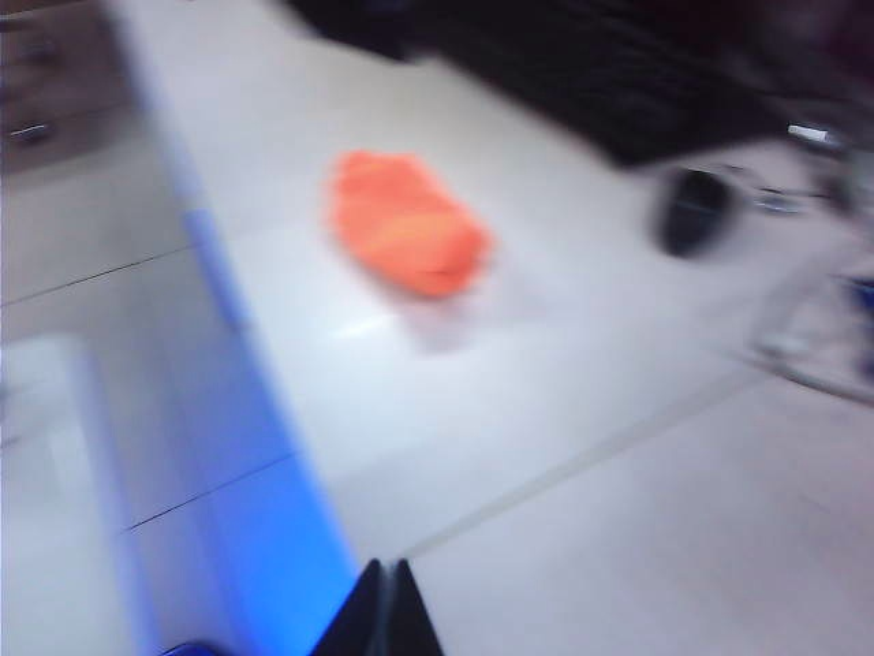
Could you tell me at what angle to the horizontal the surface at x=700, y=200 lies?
About 8°.
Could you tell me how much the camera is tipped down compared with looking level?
About 55°.
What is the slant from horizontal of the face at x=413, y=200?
About 17°.
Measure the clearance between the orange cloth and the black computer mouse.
About 0.16 m.
